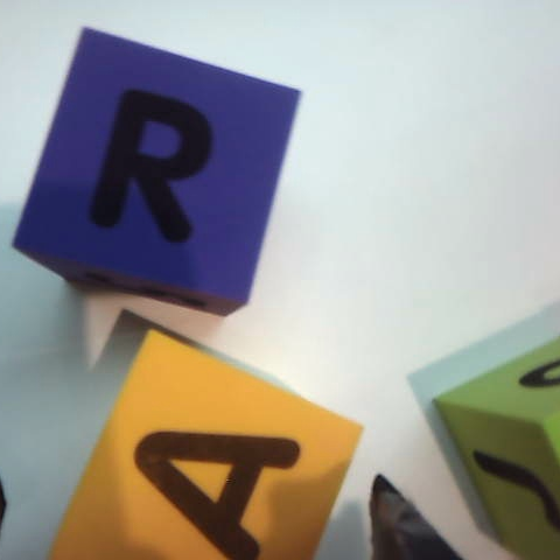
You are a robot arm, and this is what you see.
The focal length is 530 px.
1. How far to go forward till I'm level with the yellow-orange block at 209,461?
Roughly 0.3 inches ahead of the tips.
